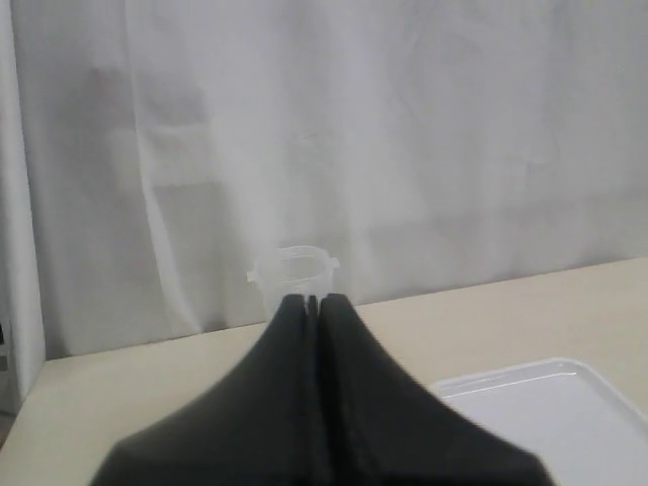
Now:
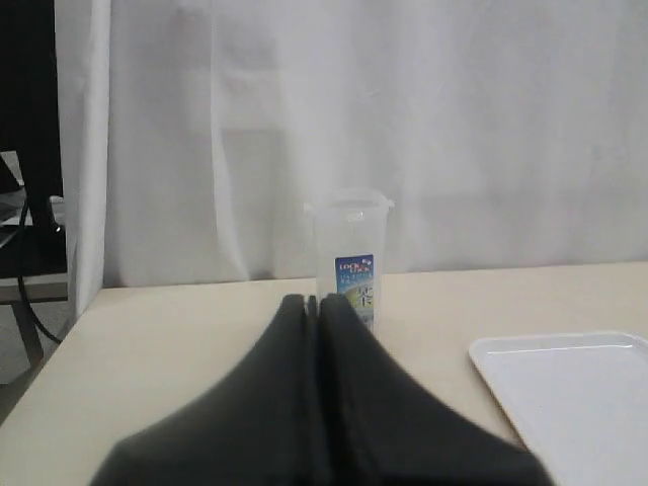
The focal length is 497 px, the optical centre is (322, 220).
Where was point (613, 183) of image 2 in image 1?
[549, 198]
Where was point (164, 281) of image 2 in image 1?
[111, 344]
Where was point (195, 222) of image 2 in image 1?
[137, 281]
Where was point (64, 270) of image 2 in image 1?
[2, 343]
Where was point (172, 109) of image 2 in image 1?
[99, 172]
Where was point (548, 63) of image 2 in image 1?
[478, 90]
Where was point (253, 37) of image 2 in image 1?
[178, 92]
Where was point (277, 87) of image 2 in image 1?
[209, 139]
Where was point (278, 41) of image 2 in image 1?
[205, 92]
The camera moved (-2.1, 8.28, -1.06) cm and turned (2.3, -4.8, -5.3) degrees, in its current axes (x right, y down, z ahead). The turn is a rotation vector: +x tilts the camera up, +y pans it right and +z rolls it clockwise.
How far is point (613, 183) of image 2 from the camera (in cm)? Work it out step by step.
Same point in image 1: (549, 198)
Lens distortion: small
Without the rotation = (549, 198) rotated by (-2.3, 4.8, 5.3) degrees = (602, 241)
Shift in y = 241 - 183 = 58 px
Pixels from centre = 241 - 220 = 21 px
Depth = (focal length * move down - pixels from centre * move ahead) / shift = (497 * 8.28 - 21 * (-1.06)) / 58 = (4115.16 - (-22.26)) / 58 = 4137.42 / 58 = 71.3 cm
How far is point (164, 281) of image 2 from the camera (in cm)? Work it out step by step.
Same point in image 1: (111, 344)
Lens distortion: small
Without the rotation = (111, 344) rotated by (-2.3, 4.8, 5.3) degrees = (146, 343)
Shift in y = 343 - 281 = 62 px
Pixels from centre = 343 - 220 = 123 px
Depth = (focal length * move down - pixels from centre * move ahead) / shift = (497 * 8.28 - 123 * (-1.06)) / 62 = (4115.16 - (-130.38)) / 62 = 4245.54 / 62 = 68.5 cm
